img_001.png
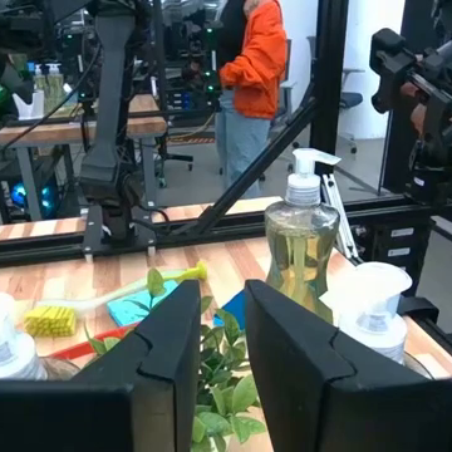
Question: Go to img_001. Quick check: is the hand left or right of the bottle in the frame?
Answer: Left.

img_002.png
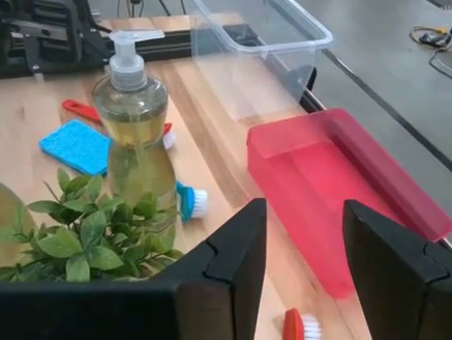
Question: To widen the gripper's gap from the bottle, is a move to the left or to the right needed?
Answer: Right.

